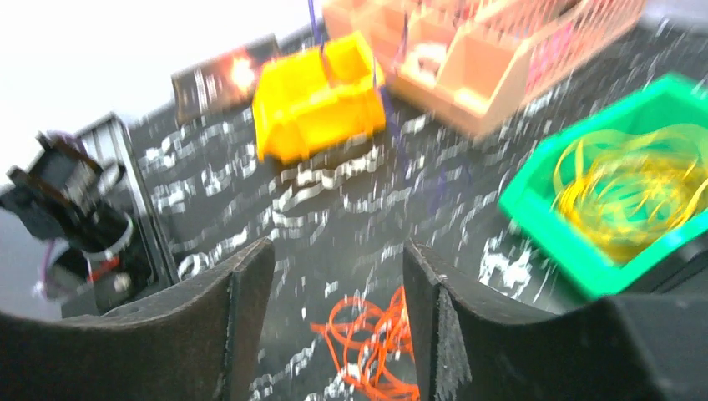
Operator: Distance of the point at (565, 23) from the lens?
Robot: Around 400 millimetres.
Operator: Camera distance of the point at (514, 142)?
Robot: Around 421 millimetres.
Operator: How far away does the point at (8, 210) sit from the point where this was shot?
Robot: Around 356 millimetres.
